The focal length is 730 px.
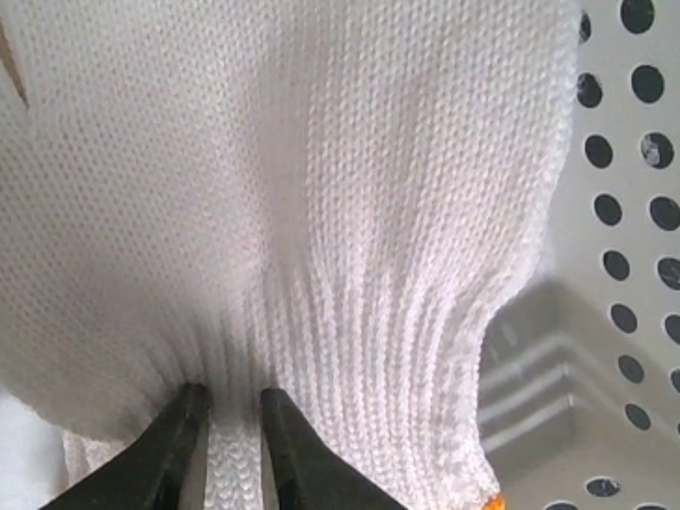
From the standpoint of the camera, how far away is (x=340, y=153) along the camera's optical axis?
13.3cm

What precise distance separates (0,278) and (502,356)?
13.7 cm

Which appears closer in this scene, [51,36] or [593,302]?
[51,36]

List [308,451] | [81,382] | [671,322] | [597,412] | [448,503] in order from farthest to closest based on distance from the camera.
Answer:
[597,412] → [671,322] → [448,503] → [81,382] → [308,451]

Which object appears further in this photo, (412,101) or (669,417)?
(669,417)

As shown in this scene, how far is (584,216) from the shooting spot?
199 mm

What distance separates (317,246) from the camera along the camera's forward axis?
13.5 cm

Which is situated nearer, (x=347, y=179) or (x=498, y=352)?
(x=347, y=179)

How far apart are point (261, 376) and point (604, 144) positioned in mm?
104

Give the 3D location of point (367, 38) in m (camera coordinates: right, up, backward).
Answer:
(0.004, 0.037, -0.129)

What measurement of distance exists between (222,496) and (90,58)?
0.084 metres

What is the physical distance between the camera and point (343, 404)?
142 millimetres

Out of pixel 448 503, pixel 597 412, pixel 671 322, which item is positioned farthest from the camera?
pixel 597 412

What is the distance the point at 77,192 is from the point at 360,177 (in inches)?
1.95

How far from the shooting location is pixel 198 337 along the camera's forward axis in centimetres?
13.1

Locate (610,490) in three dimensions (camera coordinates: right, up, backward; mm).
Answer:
(71, -63, -201)

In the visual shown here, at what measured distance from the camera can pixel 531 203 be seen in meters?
0.139

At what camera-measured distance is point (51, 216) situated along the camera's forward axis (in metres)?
0.117

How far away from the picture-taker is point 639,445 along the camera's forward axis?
8.18 inches

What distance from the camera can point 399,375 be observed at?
144 mm

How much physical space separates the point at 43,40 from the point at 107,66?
0.011 m

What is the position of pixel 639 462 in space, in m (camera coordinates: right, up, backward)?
(0.081, -0.057, -0.207)

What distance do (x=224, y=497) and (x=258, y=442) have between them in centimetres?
1.3
